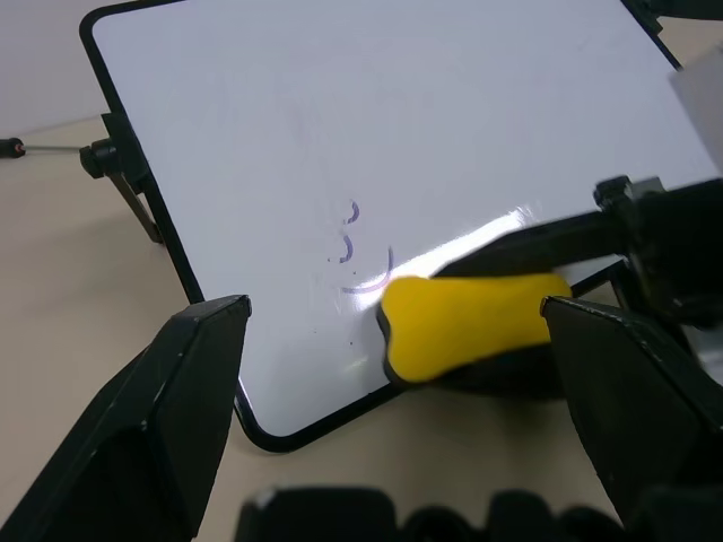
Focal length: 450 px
How far off is pixel (281, 128) from whoever took this picture?
Options: 9.7 centimeters | 34.8 centimeters | 18.3 centimeters
=> 18.3 centimeters
In this picture, how far from the camera is pixel (267, 124)?
Options: 53.7 centimeters | 31.3 centimeters | 18.3 centimeters | 10.7 centimeters
=> 18.3 centimeters
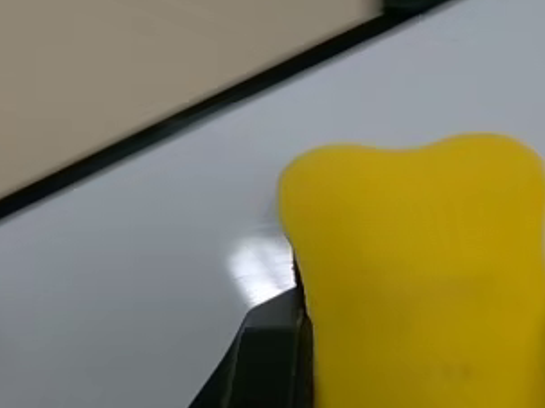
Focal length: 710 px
How far off is pixel (8, 245) from whoever took this picture?
Options: 25.0 centimeters | 11.9 centimeters
=> 11.9 centimeters
In this picture, how far from the camera is pixel (245, 403)?
Options: 5.0 centimeters | 7.2 centimeters
=> 7.2 centimeters
